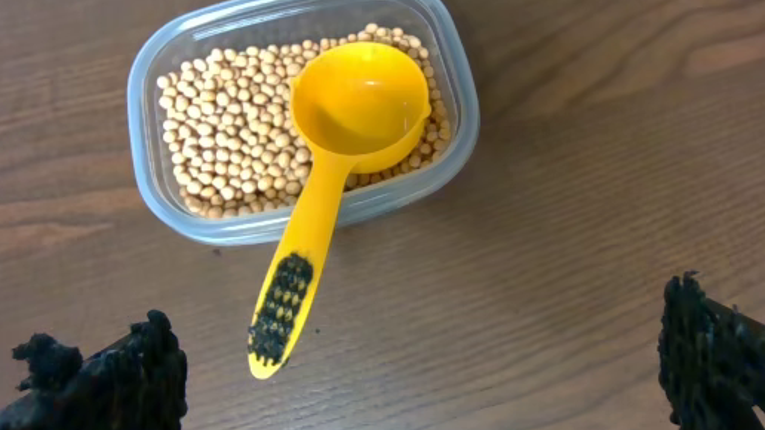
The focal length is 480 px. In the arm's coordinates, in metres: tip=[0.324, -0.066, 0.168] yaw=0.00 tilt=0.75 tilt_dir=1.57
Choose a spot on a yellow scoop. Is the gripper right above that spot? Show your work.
Yellow scoop: pixel (361, 110)
Going straight down, the gripper lands at: (404, 342)
Gap right in the picture ~ -0.023 m
Gap up in the picture ~ 0.112 m
Picture right, in the arm's axes = (cos(yaw), sin(yaw)) = (cos(0.00), sin(0.00)) = (1.000, 0.000)
Picture up, in the arm's axes = (-sin(yaw), cos(yaw)) = (0.000, 1.000)
Move = gap right * picture right + gap up * picture up = -0.023 * (1.000, 0.000) + 0.112 * (0.000, 1.000) = (-0.023, 0.112) m
Target = tip + move = (0.324, -0.066) + (-0.023, 0.112) = (0.301, 0.046) m
Distance to move = sqrt((-0.023)**2 + 0.112**2) = 0.114 m
Lined up (within 0.02 m)? 0.114 >= 0.02, so no
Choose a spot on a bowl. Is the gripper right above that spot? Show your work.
Bowl: pixel (325, 8)
Going straight down, the gripper lands at: (404, 342)
Gap right in the picture ~ -0.042 m
Gap up in the picture ~ 0.163 m
Picture right, in the arm's axes = (cos(yaw), sin(yaw)) = (cos(0.00), sin(0.00)) = (1.000, 0.000)
Picture up, in the arm's axes = (-sin(yaw), cos(yaw)) = (0.000, 1.000)
Move = gap right * picture right + gap up * picture up = -0.042 * (1.000, 0.000) + 0.163 * (0.000, 1.000) = (-0.042, 0.163) m
Target = tip + move = (0.324, -0.066) + (-0.042, 0.163) = (0.282, 0.097) m
Distance to move = sqrt((-0.042)**2 + 0.163**2) = 0.168 m
Lined up (within 0.02 m)? 0.168 >= 0.02, so no
